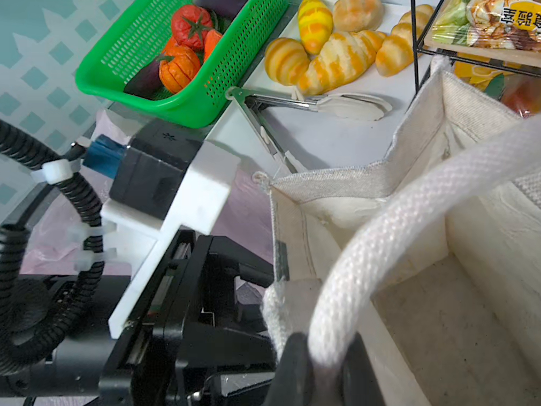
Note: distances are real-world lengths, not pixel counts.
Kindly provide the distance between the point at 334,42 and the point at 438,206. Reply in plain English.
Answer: roughly 46.5cm
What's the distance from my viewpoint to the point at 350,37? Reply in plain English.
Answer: 48.8cm from the camera.
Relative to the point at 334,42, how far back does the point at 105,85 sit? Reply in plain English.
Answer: Approximately 14.3cm.
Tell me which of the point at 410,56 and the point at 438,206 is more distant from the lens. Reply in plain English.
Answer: The point at 410,56 is the farther one.
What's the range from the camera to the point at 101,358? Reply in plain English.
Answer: Maybe 20.2cm.
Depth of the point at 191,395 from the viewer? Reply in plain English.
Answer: Roughly 18.0cm from the viewpoint.
